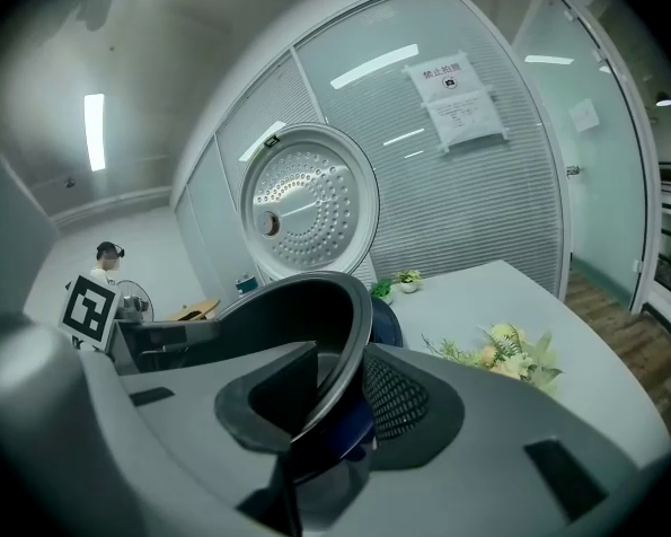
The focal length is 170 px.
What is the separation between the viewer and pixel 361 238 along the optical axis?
22.8 centimetres

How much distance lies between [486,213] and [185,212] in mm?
3385

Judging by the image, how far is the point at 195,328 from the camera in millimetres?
158

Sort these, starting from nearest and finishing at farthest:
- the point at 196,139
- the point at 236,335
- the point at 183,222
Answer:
the point at 236,335 → the point at 196,139 → the point at 183,222

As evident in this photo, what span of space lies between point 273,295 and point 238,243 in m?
1.639

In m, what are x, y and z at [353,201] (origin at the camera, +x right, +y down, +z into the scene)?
(0.025, -0.093, 0.224)

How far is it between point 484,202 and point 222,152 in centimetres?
204.0

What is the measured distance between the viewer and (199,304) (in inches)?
67.47

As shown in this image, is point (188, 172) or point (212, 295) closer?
point (188, 172)

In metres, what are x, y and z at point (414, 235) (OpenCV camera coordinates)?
(0.409, -0.170, 0.820)

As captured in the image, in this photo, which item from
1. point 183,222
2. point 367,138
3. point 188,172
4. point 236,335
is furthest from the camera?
point 183,222

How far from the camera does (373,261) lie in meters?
0.977

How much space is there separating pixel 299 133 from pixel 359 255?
0.672ft

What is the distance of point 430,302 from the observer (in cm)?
46.8

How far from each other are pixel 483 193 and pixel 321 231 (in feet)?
2.718

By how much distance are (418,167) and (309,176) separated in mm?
710

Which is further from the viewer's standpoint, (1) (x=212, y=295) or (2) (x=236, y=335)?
(1) (x=212, y=295)

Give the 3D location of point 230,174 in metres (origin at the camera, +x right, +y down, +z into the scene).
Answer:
(-0.964, -0.851, 1.277)

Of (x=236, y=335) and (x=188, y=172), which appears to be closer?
(x=236, y=335)

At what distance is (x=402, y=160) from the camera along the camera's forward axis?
702 millimetres

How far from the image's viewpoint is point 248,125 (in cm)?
99.8

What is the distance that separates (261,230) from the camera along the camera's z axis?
0.292 metres

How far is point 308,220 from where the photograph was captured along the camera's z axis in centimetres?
26.0
